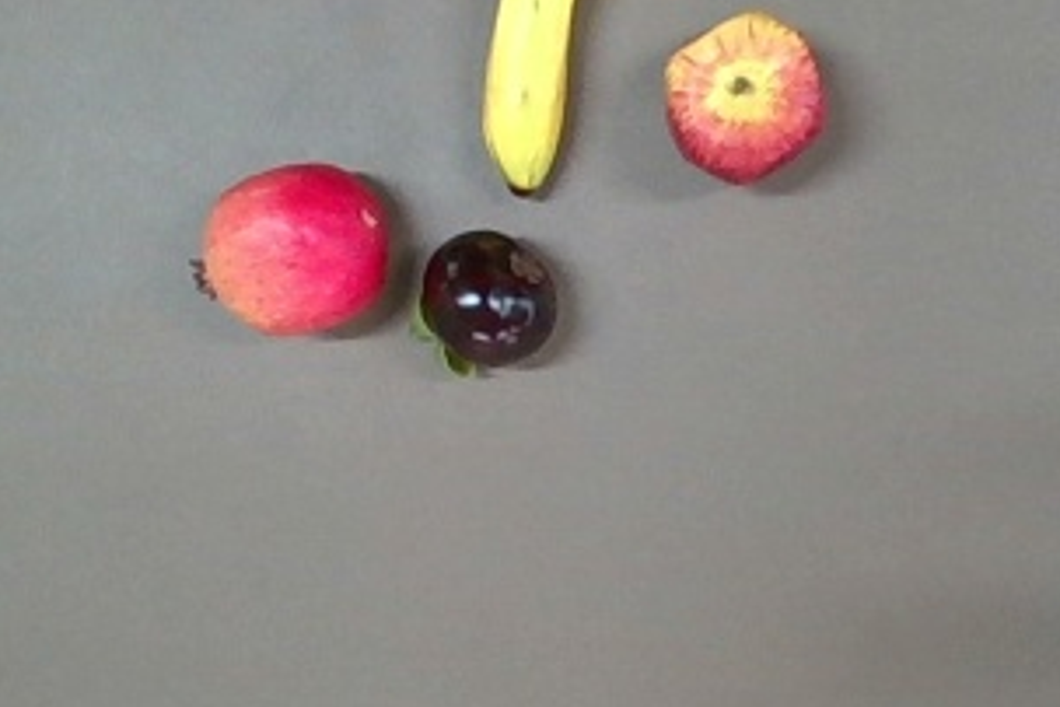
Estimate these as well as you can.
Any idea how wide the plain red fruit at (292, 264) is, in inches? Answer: 3.1
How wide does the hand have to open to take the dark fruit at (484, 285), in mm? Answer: 58
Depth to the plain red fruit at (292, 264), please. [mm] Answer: 578
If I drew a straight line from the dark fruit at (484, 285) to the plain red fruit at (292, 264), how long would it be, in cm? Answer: 8.2
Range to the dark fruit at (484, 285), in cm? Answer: 58.5
